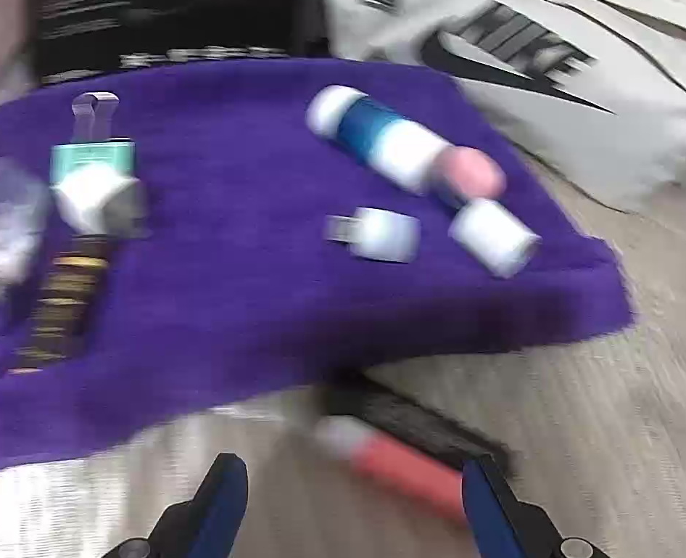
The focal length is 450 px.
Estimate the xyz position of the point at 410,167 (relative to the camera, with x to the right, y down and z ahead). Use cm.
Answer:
(3.4, -5.9, 22.7)

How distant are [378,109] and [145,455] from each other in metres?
0.206

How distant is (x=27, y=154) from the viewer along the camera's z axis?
0.210m

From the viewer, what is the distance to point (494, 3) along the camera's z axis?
0.263m

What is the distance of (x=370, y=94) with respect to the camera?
0.965ft

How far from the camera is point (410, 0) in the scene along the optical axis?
28.7 centimetres

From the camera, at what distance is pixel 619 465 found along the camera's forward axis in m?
0.162

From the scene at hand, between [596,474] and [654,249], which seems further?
[654,249]

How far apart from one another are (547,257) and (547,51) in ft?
0.526

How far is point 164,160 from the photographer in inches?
9.09

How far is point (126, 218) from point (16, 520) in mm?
133

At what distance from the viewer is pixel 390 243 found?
19.5 centimetres

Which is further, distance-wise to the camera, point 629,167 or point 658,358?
point 629,167

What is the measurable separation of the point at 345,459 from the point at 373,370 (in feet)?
0.130

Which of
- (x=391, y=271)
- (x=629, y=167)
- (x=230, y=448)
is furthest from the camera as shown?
(x=629, y=167)

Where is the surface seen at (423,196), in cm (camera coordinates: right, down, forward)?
(4.5, -4.7, 24.7)

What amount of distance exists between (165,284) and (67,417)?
0.075 meters

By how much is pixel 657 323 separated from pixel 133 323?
0.291 meters

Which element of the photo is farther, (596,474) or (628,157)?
(628,157)

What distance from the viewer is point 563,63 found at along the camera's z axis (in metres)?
0.257

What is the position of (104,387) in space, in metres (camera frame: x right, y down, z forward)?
(-0.072, 0.030, 0.116)

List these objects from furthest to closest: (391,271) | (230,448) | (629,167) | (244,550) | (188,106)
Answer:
(629,167) → (188,106) → (391,271) → (230,448) → (244,550)

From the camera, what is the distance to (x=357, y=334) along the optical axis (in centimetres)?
14.6
